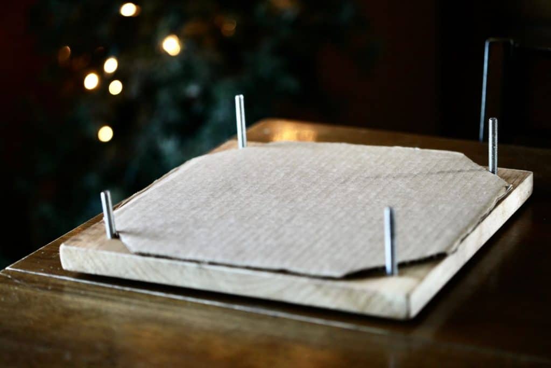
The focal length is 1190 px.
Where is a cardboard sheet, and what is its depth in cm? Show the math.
Location: (310, 206)
Endpoints: (117, 220), (506, 192)
Apparent span = √((506 - 117)² + (220 - 192)²) = 390 px
Actual span ≈ 32.3 cm
Distance from the camera = focal length · actual span / apparent span = 1190 · 32.3 / 390 = 98.6 cm
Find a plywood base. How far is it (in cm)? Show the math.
Location: (301, 288)
Endpoints: (66, 268), (529, 195)
Apparent span = √((529 - 66)² + (268 - 195)²) = 469 px
Actual span ≈ 35.1 cm
Distance from the camera = focal length · actual span / apparent span = 1190 · 35.1 / 469 = 89.1 cm
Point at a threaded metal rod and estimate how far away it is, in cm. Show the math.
Location: (390, 243)
Endpoints: (388, 207), (391, 275)
Apparent span = √((391 - 388)² + (275 - 207)²) = 68 px
Actual span ≈ 4.9 cm
Distance from the camera = focal length · actual span / apparent span = 1190 · 4.9 / 68 = 85.8 cm
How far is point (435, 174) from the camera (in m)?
1.04
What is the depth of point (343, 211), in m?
0.97
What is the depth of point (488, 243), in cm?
97.5
